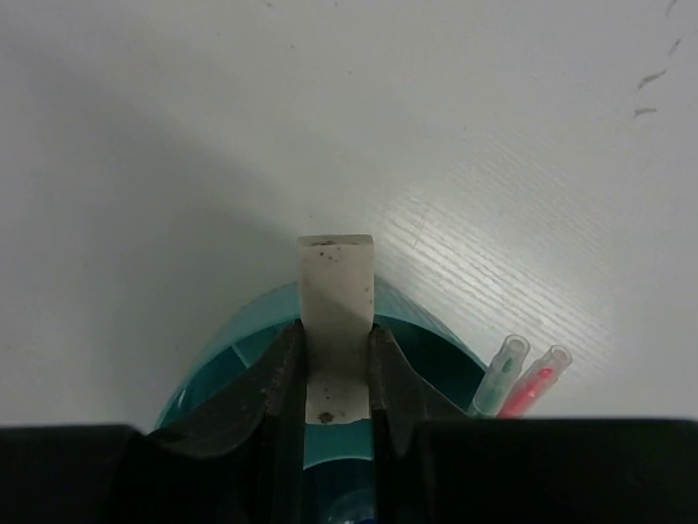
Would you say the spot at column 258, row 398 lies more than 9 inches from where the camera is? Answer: no
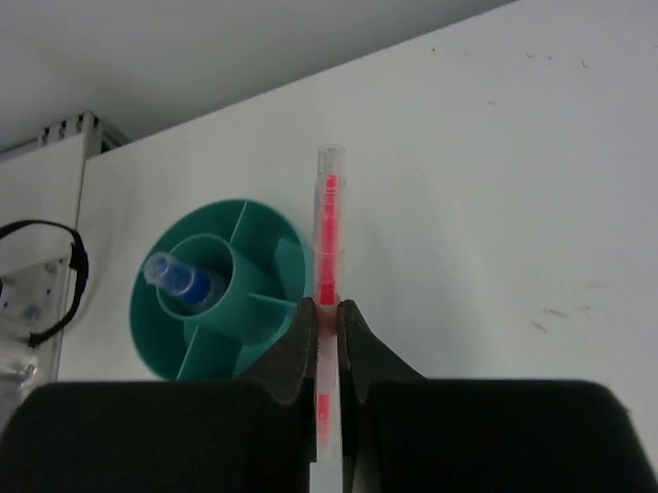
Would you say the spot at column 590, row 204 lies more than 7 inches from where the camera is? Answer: yes
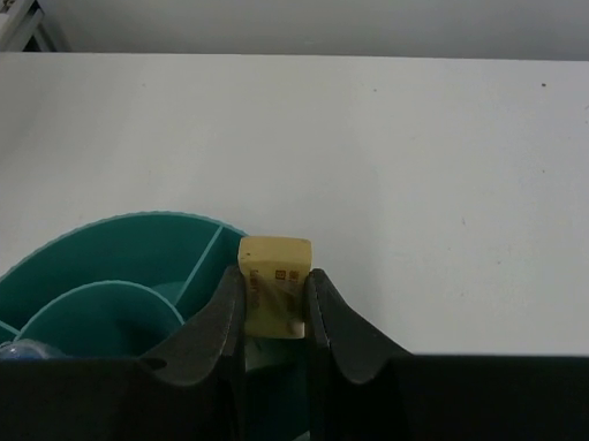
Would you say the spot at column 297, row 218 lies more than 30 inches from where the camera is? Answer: no
